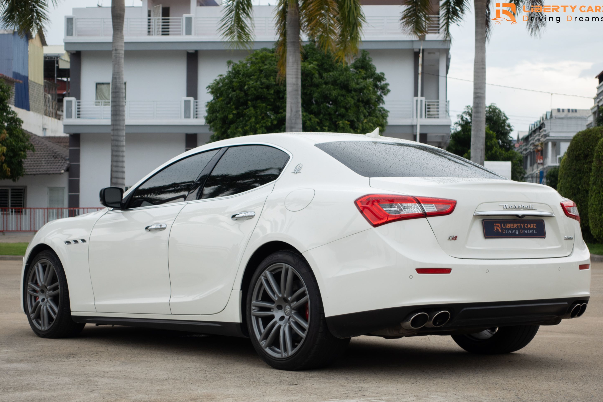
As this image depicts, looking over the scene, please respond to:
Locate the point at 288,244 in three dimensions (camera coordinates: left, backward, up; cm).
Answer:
(8, -508, -28)

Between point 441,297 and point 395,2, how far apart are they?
41.1 metres

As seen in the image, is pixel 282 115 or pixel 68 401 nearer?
pixel 68 401

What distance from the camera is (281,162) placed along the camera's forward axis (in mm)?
5522

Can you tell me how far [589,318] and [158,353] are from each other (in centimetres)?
495

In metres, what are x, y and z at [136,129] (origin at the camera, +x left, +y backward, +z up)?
(8.30, -40.49, 3.62)

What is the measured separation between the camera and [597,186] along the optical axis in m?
20.6

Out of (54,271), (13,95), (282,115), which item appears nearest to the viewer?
(54,271)

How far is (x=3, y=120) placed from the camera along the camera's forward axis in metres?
38.2

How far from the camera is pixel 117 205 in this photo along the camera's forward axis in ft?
21.3

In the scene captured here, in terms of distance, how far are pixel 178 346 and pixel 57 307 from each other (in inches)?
48.0

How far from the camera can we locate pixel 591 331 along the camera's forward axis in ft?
24.6

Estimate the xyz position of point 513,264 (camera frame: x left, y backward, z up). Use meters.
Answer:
(-1.27, -4.79, -0.38)

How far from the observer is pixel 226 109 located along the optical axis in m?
33.6

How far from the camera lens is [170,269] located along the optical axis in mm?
5851

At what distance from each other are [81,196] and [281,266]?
126 ft

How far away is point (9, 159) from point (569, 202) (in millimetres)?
35994

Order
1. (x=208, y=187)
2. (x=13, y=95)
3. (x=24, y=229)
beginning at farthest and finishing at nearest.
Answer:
(x=13, y=95), (x=24, y=229), (x=208, y=187)

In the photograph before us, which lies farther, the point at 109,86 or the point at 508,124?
the point at 508,124

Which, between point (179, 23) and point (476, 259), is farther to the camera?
point (179, 23)

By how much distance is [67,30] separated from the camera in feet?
134

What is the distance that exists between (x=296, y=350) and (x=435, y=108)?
3618 cm

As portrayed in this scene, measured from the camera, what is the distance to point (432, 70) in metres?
41.7
